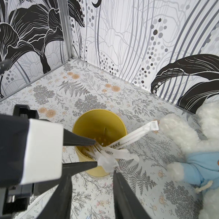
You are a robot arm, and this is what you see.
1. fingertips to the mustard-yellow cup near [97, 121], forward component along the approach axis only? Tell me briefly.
Looks like 20.9 cm.
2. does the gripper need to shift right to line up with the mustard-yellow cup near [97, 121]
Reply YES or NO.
YES
